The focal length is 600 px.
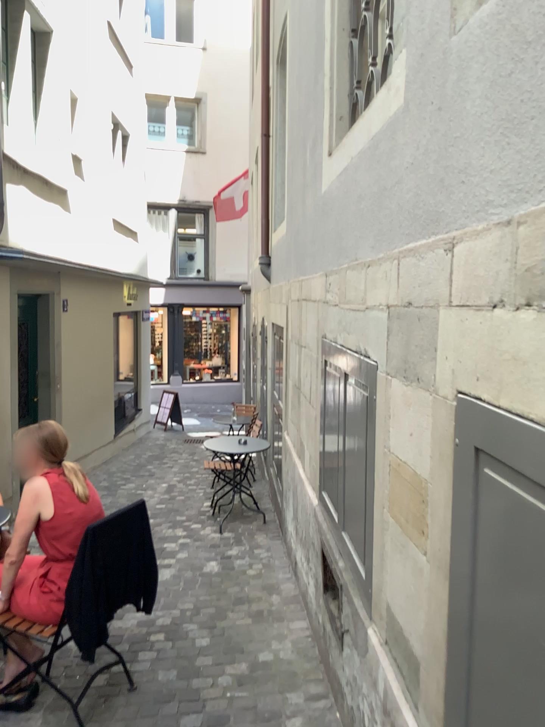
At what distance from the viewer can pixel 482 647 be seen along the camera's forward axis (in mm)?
1150

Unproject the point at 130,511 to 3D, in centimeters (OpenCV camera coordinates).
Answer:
(-62, 65, 261)

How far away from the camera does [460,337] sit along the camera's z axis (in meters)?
1.26

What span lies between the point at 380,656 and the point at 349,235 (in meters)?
1.53

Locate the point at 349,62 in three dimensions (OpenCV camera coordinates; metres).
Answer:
(0.35, -1.39, 2.80)

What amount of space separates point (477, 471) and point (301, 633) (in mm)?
2359

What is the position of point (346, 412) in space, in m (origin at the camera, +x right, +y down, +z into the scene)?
(0.29, 0.20, 2.44)

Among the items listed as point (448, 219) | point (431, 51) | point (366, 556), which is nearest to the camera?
point (448, 219)

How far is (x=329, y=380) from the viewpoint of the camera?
9.34 ft

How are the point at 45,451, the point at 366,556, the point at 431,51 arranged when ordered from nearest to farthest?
1. the point at 431,51
2. the point at 366,556
3. the point at 45,451

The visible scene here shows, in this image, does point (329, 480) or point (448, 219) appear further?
point (329, 480)

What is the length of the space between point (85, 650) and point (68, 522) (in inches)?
19.7

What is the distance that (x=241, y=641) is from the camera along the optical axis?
3125 mm

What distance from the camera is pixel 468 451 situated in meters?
1.21

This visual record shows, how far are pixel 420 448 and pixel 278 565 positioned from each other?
299cm

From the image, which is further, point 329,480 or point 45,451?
point 329,480

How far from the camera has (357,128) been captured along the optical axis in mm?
2299

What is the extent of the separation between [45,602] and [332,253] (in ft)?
6.43

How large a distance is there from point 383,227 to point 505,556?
44.8 inches

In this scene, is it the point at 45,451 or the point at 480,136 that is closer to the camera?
the point at 480,136

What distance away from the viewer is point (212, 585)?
3.94 meters

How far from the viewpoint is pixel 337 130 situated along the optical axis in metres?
2.83

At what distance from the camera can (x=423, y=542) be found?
1480 millimetres
